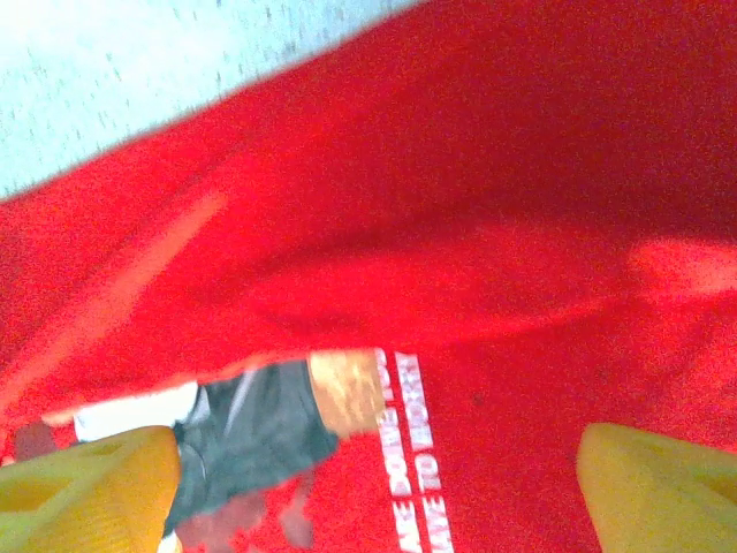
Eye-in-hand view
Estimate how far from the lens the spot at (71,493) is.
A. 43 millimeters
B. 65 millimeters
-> B. 65 millimeters
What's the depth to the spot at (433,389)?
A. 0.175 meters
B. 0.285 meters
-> A. 0.175 meters
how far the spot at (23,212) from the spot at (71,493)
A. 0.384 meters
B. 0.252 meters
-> B. 0.252 meters
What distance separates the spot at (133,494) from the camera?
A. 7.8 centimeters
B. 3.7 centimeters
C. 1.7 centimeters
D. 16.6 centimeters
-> A. 7.8 centimeters
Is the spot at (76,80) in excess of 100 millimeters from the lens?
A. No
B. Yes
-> B. Yes
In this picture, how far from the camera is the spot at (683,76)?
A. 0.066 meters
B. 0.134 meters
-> B. 0.134 meters
